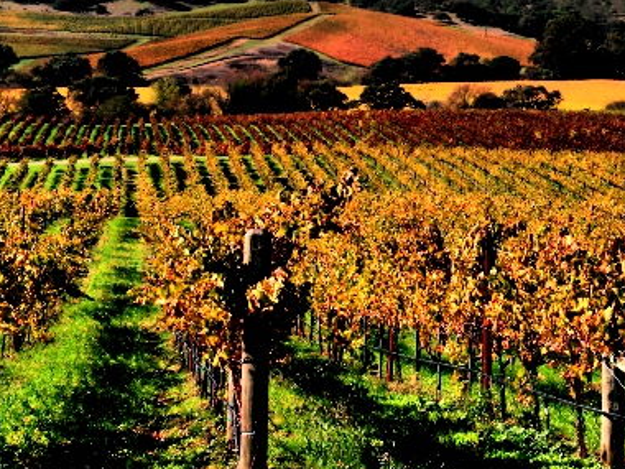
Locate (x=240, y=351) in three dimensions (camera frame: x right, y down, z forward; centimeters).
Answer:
(-91, 147, 1307)

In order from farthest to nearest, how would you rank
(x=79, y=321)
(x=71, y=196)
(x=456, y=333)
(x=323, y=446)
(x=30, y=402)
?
(x=71, y=196)
(x=79, y=321)
(x=456, y=333)
(x=30, y=402)
(x=323, y=446)

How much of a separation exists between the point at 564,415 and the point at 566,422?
0.48 m

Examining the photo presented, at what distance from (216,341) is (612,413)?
5004 millimetres

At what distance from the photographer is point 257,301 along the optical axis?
11.7m

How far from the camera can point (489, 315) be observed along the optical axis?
16.7 meters

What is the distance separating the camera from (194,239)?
13468 mm

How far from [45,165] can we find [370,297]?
61373 millimetres

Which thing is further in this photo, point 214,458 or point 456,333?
point 456,333

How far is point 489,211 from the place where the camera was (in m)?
32.4

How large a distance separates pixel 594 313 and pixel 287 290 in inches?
158

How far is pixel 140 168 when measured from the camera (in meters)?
73.6

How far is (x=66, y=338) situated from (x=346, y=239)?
6.96m

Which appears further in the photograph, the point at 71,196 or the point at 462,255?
the point at 71,196

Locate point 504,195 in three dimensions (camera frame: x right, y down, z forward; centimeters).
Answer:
(1036, -214, 5582)

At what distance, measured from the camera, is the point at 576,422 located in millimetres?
15372

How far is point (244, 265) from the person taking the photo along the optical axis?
1217 cm

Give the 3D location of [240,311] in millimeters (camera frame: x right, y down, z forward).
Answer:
(-839, 902, 12097)

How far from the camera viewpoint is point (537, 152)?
255 feet

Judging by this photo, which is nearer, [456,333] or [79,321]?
[456,333]

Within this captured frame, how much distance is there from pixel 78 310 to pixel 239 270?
15.8 metres

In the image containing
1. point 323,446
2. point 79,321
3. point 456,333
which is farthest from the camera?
point 79,321

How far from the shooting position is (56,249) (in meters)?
24.0
